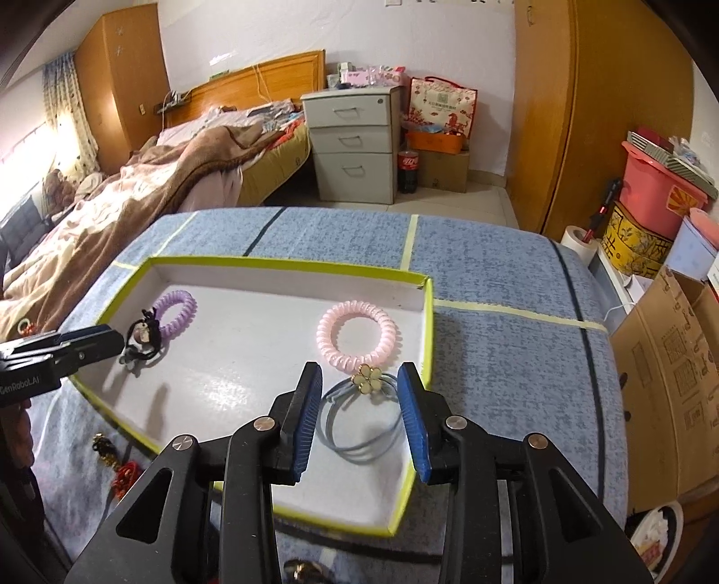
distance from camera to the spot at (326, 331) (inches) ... 7.1
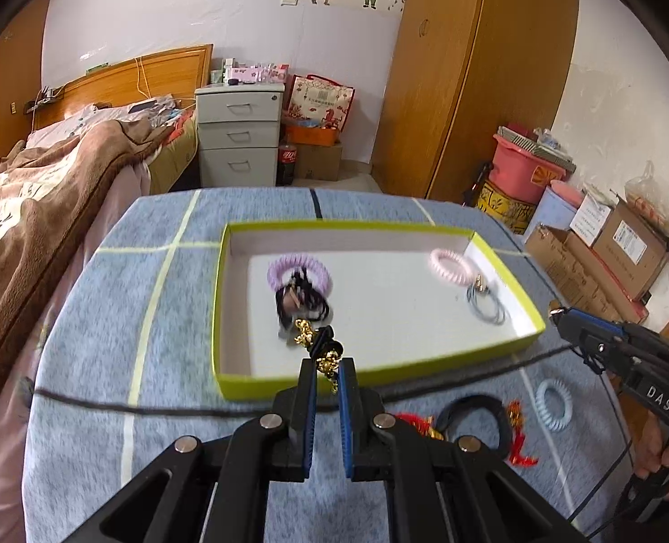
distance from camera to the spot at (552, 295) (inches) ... 11.7
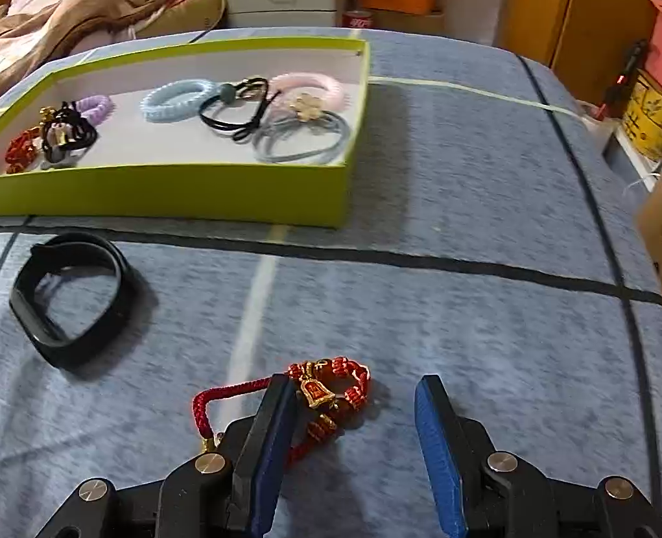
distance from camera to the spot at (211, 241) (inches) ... 6.5
